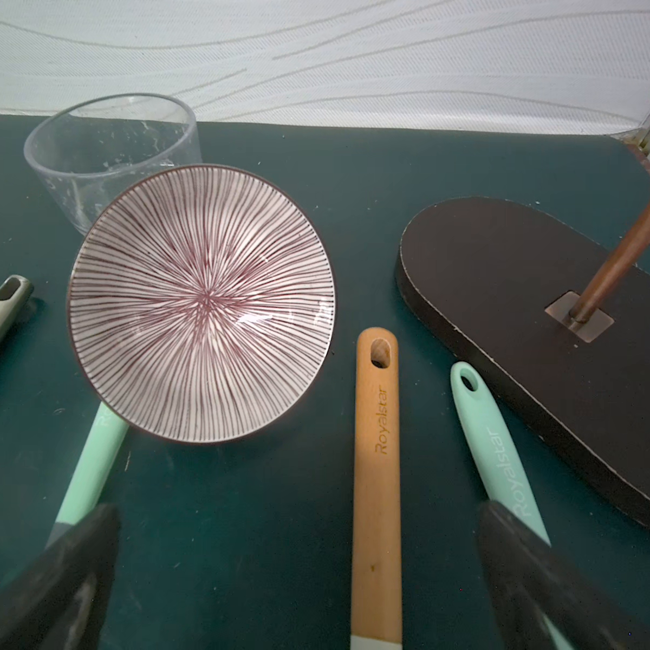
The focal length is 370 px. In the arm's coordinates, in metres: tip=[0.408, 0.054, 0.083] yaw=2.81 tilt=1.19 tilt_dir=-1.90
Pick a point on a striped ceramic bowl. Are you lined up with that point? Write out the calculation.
Striped ceramic bowl: at (202, 304)
Spot straight below the gripper: (298, 576)
Offset right in the image ~ -0.046 m
Offset up in the image ~ 0.096 m
Image right, in the arm's axes = (cos(yaw), sin(yaw)) = (cos(2.81), sin(2.81)) = (-0.946, 0.326)
Image up, in the arm's axes = (-sin(yaw), cos(yaw)) = (-0.326, -0.946)
Move = offset right * image right + offset up * image up = -0.046 * (-0.946, 0.326) + 0.096 * (-0.326, -0.946) = (0.012, -0.106) m
Goal = tip + move = (0.408, 0.054) + (0.012, -0.106) = (0.420, -0.052) m
Distance to move = sqrt(0.012**2 + (-0.106)**2) = 0.107 m
Lined up (within 0.02 m)? 0.107 >= 0.02, so no
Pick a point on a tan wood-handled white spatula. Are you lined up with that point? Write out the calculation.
Tan wood-handled white spatula: at (378, 450)
Spot straight below the gripper: (298, 576)
Offset right in the image ~ 0.037 m
Offset up in the image ~ 0.041 m
Image right, in the arm's axes = (cos(yaw), sin(yaw)) = (cos(2.81), sin(2.81)) = (-0.946, 0.326)
Image up, in the arm's axes = (-sin(yaw), cos(yaw)) = (-0.326, -0.946)
Move = offset right * image right + offset up * image up = 0.037 * (-0.946, 0.326) + 0.041 * (-0.326, -0.946) = (-0.048, -0.027) m
Goal = tip + move = (0.408, 0.054) + (-0.048, -0.027) = (0.360, 0.027) m
Distance to move = sqrt((-0.048)**2 + (-0.027)**2) = 0.055 m
Lined up (within 0.02 m)? 0.055 >= 0.02, so no
